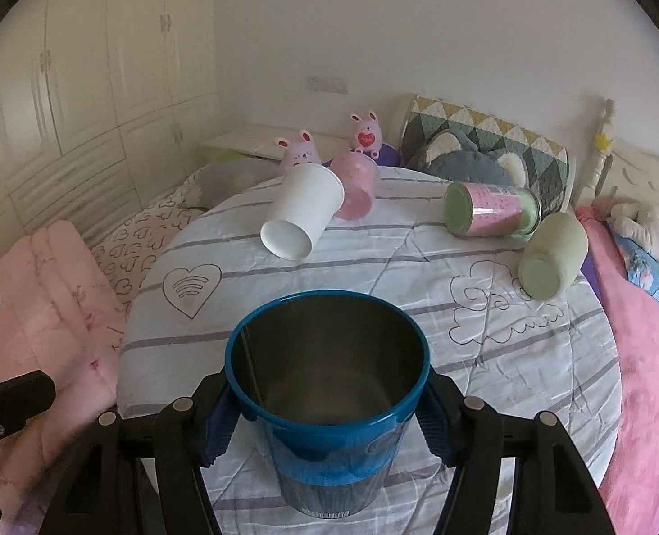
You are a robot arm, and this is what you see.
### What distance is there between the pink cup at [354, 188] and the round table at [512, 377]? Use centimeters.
24.6 cm

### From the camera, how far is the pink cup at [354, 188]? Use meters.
0.300 m

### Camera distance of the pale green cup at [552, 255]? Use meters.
0.210 m

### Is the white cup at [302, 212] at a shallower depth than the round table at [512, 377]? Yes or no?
no

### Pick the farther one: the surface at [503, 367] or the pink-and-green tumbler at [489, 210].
the pink-and-green tumbler at [489, 210]

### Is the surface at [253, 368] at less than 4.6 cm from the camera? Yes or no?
no

